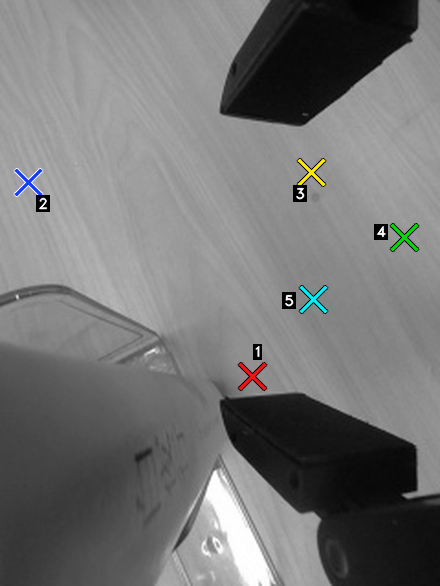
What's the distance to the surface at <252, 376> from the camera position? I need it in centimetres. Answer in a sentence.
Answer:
It's about 23.6 cm away.
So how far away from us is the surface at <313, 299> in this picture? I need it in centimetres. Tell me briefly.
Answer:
24.3 cm or so.
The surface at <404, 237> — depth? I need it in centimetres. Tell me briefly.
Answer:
24.8 cm.
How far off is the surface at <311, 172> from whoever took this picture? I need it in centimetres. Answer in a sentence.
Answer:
It's 26.1 cm away.
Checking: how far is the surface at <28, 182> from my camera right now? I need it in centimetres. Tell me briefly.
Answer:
Maybe 26.9 cm.
